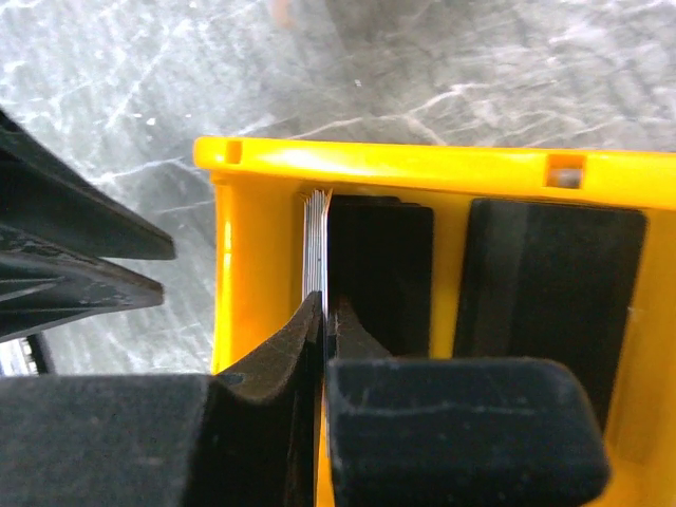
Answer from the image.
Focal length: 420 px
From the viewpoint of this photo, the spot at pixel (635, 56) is 138 millimeters away.
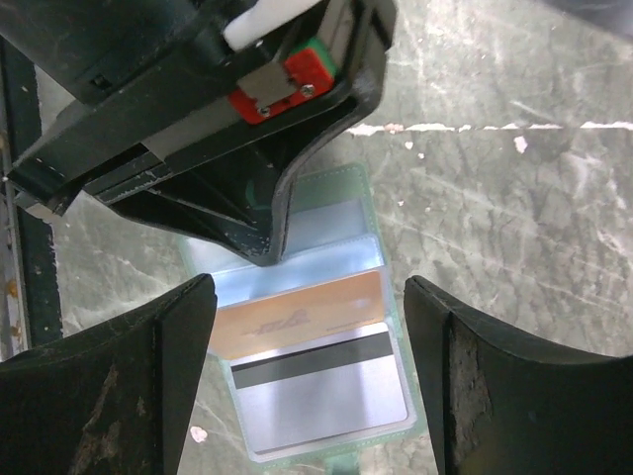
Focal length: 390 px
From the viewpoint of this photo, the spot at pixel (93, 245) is 211 millimeters away.
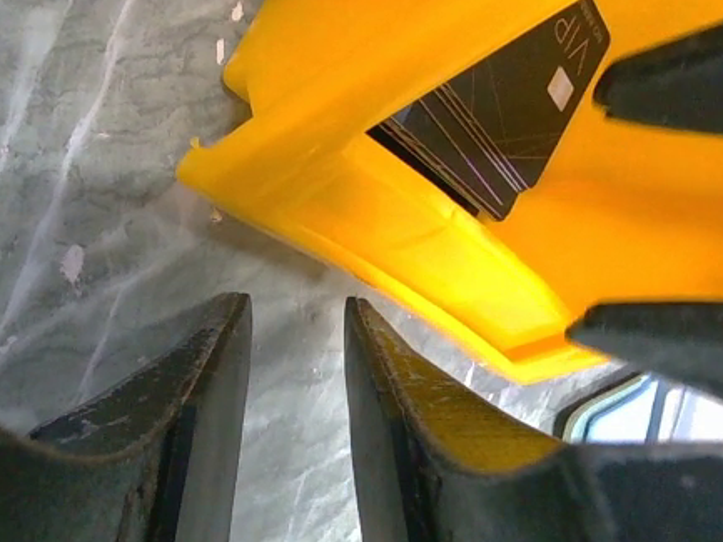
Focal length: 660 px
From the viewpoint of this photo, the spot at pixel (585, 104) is 194 millimeters away.
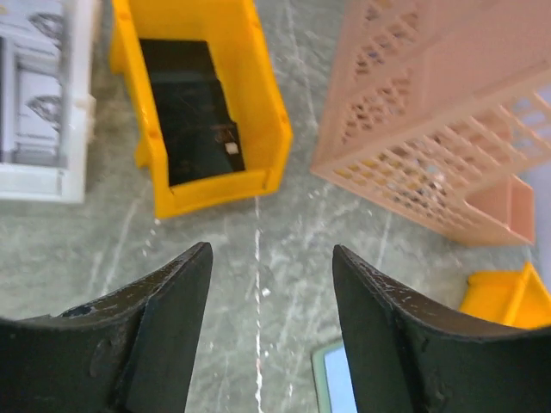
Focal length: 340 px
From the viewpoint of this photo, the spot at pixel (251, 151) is 333 millimeters away.
